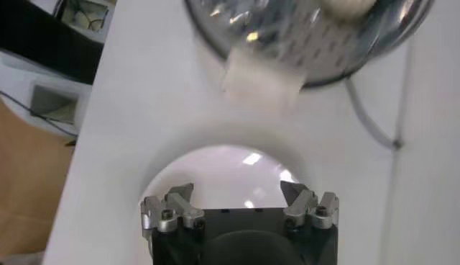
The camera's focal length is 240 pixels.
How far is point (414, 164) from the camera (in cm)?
47.4
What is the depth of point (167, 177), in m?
0.403
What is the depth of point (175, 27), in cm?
45.3
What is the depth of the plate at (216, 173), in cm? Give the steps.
Actual span: about 23.7 cm
Edge pixels: (156, 177), (292, 177)
Span in pixels = 292 - 156 = 136 px
Depth = focal length * actual span / span in pixels = 240 * 23.7 / 136 = 41.8 cm
